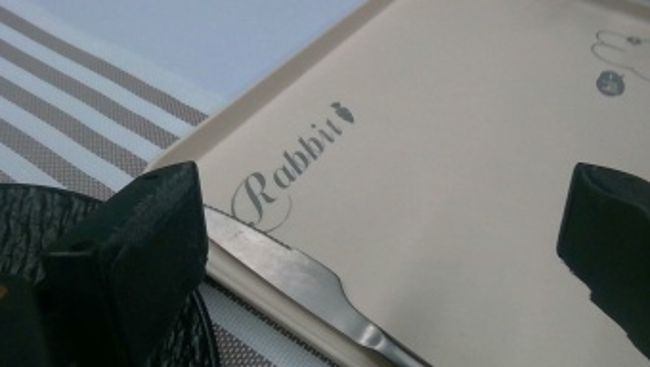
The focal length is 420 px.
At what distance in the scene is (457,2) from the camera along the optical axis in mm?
354

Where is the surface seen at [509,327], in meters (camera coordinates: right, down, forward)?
(0.078, 0.061, 0.168)

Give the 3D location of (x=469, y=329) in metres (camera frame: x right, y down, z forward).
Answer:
(0.060, 0.061, 0.167)

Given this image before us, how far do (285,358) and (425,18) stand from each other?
0.28 m

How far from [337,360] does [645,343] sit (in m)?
0.11

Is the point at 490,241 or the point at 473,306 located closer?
the point at 473,306

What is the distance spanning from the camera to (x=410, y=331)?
6.54 inches

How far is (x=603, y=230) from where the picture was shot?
0.257ft

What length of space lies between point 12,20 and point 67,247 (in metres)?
0.33

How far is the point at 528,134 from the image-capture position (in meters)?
0.25

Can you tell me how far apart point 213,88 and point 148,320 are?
0.715 ft

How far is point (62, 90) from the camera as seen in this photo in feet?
0.86

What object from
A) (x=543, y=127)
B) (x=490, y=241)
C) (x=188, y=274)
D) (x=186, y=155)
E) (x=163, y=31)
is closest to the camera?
(x=188, y=274)

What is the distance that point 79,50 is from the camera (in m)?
0.29

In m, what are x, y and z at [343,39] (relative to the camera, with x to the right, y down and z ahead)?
(0.014, -0.103, 0.299)

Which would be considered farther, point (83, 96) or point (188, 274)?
point (83, 96)

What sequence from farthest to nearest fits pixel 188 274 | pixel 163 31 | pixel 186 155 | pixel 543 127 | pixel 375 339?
pixel 163 31 → pixel 543 127 → pixel 186 155 → pixel 375 339 → pixel 188 274

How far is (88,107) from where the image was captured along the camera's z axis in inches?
9.94

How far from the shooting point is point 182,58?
0.29 metres

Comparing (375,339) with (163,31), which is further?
(163,31)

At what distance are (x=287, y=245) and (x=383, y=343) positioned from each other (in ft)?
0.20

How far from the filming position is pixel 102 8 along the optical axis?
325mm

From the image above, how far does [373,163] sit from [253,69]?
0.375 ft
